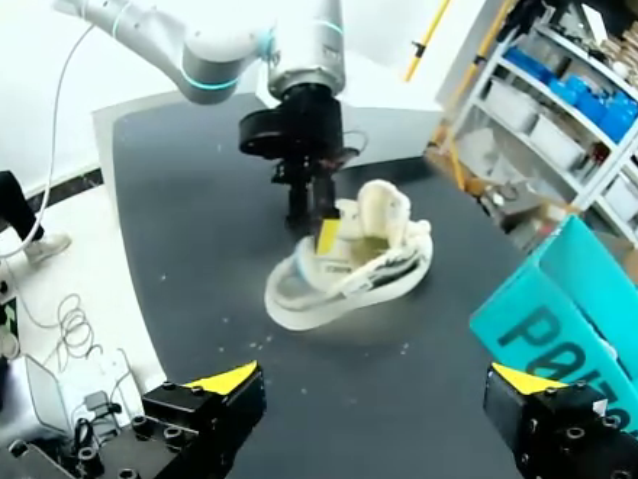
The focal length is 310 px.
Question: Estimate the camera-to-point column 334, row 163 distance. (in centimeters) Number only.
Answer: 32.1

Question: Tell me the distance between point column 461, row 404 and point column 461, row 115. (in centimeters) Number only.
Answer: 249.6

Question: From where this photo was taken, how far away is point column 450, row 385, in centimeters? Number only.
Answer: 33.4

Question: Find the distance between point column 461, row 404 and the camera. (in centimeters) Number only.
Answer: 31.7

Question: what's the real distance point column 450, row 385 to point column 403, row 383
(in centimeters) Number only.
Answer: 6.7

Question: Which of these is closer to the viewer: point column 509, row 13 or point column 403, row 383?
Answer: point column 403, row 383

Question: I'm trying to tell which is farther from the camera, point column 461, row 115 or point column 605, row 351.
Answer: point column 461, row 115

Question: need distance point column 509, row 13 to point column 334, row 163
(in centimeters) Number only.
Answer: 215.2

